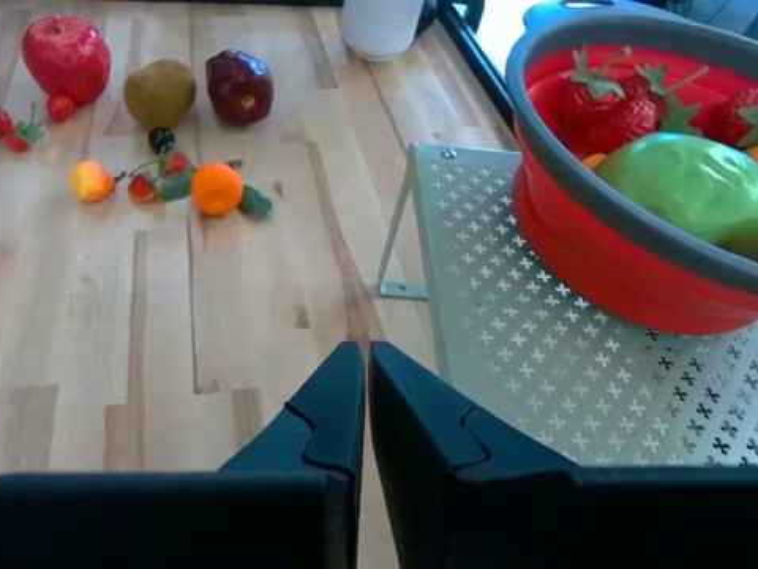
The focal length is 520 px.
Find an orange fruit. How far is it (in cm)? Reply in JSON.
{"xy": [215, 184], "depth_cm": 42.5}
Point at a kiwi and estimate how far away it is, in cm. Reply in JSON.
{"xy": [160, 89], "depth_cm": 47.7}
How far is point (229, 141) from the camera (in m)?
0.510
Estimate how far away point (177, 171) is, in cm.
46.6
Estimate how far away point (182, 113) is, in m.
0.502
